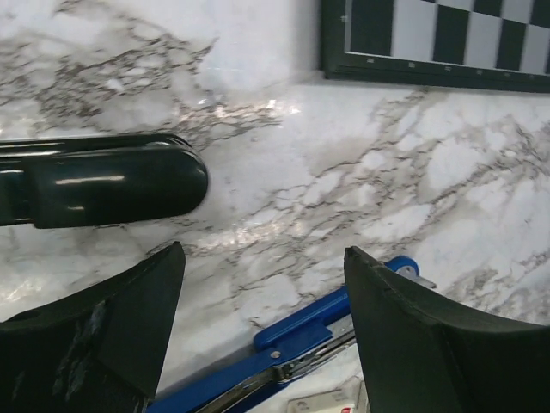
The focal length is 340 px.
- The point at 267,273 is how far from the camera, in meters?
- About 0.227 meters
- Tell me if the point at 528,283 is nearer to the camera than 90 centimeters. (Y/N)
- Y
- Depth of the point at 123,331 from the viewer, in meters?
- About 0.091 meters
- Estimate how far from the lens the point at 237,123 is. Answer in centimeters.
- About 19.6 centimeters
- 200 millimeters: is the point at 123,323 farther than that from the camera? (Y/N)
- N
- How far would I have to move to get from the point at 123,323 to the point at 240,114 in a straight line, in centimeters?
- About 13.7 centimeters
